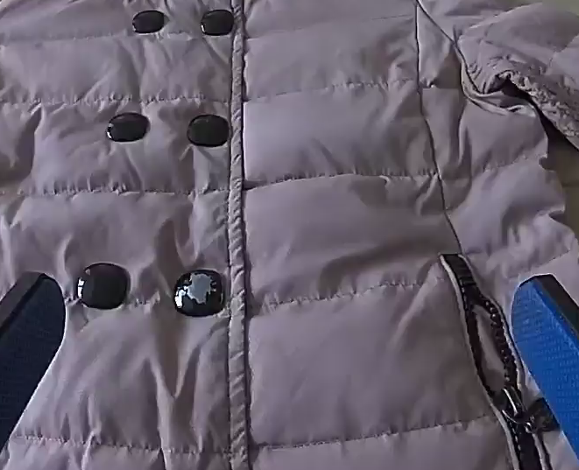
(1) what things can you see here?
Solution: a padded coat with dark buttons, a sleeve and a zip, plus two blue gripper fingers.
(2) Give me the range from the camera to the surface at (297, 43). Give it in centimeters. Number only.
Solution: 27
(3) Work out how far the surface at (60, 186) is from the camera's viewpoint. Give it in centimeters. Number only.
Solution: 22
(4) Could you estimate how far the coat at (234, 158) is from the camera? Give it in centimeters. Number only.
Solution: 23
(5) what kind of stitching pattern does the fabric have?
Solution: it's quilted, with rows of stitching running across it to make puffy horizontal sections.
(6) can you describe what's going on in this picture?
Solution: a pale pinkish-grey puffer coat is laid out and fills almost the whole view, with dark shiny buttons on the left and an open-looking zip pocket at the lower right. two blue gripper fingers poke in from the left and right edges, and nothing is being held between them.
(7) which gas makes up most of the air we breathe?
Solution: nitrogen
